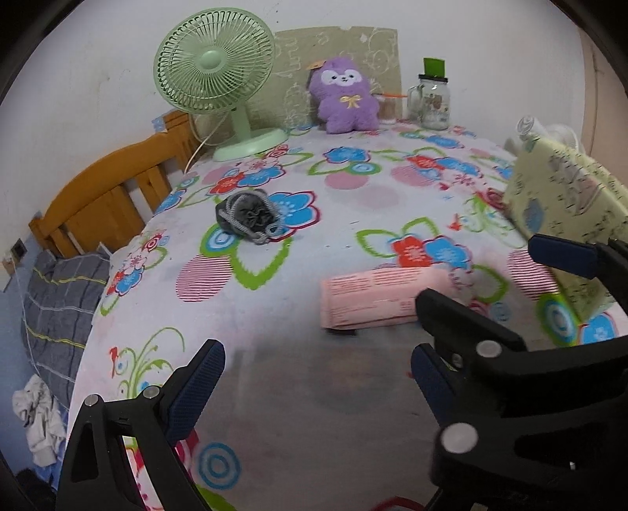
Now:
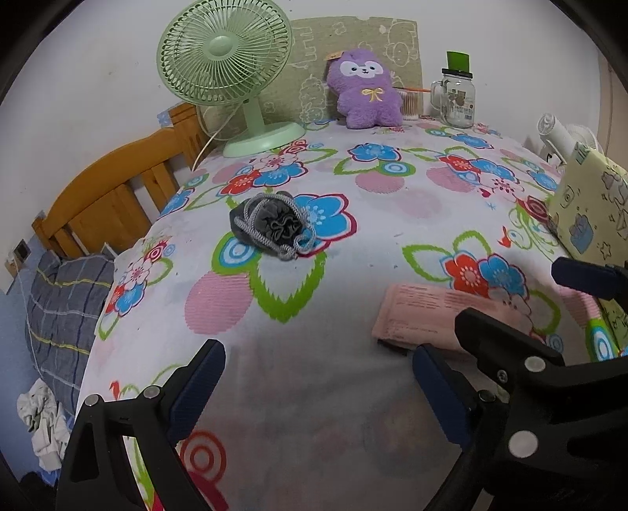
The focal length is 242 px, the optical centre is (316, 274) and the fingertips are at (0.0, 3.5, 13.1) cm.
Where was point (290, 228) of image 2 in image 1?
[262, 218]
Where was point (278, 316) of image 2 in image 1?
[250, 286]
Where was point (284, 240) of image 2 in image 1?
[258, 227]
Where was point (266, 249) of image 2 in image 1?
[244, 235]
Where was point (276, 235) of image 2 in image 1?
[251, 223]
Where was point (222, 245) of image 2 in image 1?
[209, 234]
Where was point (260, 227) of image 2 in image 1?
[239, 217]
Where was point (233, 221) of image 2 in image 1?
[218, 213]
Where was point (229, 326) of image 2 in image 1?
[212, 295]
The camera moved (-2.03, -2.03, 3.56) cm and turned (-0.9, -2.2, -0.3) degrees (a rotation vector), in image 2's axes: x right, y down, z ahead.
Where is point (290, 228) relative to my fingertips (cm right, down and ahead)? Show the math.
Same point in image 1: (262, 218)
Lens distortion: too large to triangulate
Depth by eye ≈ 16.9 cm
Right of the camera = (x − centre x) × depth ÷ focal length = (290 − 316) × 16.9 ÷ 242 = -1.8 cm
Down from the camera = (y − centre y) × depth ÷ focal length = (228 − 274) × 16.9 ÷ 242 = -3.2 cm
From the fingertips = (right, down, depth) − fingertips = (-1.8, -3.2, 16.9) − (0.0, 3.5, 13.1) = (-1.8, -6.7, 3.8) cm
Between the fingers? no
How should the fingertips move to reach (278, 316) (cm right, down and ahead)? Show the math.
Same point in image 1: (250, 286)
Lens distortion: small
With the camera's turn undone = (250, 286) rotated by (0.9, 2.2, 0.3) degrees = (260, 282)
Disparity in y = 282 − 316 = -34 px
Pixels from centre = 282 − 274 = 8 px
Depth = (focal length × move down − pixels from centre × move ahead) ÷ disparity = (242 × (-2.03) − 8 × 3.56) ÷ (-34) = (-491.26 − 28.48) ÷ (-34) = -519.74 ÷ (-34) = 15.3 cm
Right of the camera = (x − centre x) × depth ÷ focal length = (278 − 316) × 15.3 ÷ 242 = -2.4 cm
Down from the camera = (y − centre y) × depth ÷ focal length = (316 − 274) × 15.3 ÷ 242 = 2.7 cm
From the fingertips = (right, down, depth) − fingertips = (-2.4, 2.7, 15.3) − (0.0, 3.5, 13.1) = (-2.4, -0.8, 2.2) cm
Between the fingers? no
